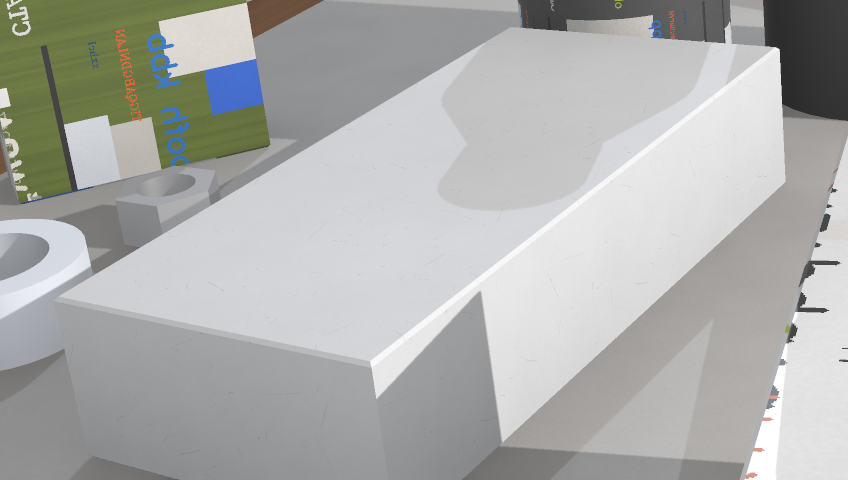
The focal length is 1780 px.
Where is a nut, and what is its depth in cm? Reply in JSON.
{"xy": [163, 201], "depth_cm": 47.9}
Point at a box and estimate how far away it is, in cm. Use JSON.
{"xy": [426, 263], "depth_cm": 36.0}
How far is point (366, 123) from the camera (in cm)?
44.2
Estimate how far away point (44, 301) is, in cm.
42.7
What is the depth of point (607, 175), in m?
0.391
